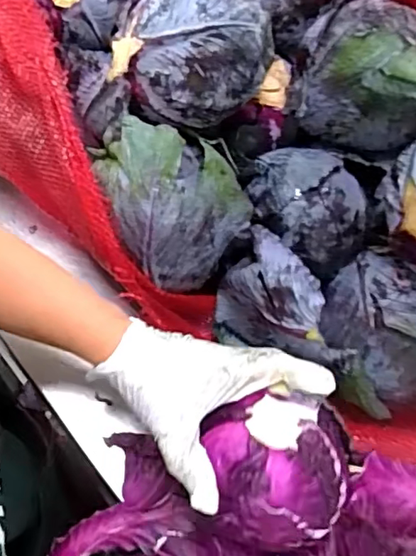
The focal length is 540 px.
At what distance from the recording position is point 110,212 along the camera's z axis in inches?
18.25

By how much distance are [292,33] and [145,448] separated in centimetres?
42.5

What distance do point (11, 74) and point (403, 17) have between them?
35.6 cm

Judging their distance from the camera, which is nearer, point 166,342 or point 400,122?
point 166,342

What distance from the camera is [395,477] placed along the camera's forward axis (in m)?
0.464

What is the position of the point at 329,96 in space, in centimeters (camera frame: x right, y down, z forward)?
(10.4, -16.3, 48.2)

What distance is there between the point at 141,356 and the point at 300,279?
0.140 metres

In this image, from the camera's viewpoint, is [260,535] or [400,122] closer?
[260,535]

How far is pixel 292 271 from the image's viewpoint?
450mm

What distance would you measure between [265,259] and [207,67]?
0.537 ft

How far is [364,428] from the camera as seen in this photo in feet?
1.711

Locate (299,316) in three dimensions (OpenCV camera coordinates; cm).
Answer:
(6.9, 2.6, 44.7)

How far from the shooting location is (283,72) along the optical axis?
0.549 m

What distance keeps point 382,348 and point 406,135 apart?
18.6 cm

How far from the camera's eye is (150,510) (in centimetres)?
48.1

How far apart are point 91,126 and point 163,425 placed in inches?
10.73

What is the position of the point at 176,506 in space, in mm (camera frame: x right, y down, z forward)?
(-31, 187, 484)

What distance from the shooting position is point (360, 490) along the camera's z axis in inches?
17.61

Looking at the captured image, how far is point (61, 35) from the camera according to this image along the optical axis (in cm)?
47.1

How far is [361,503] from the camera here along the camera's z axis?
440 mm
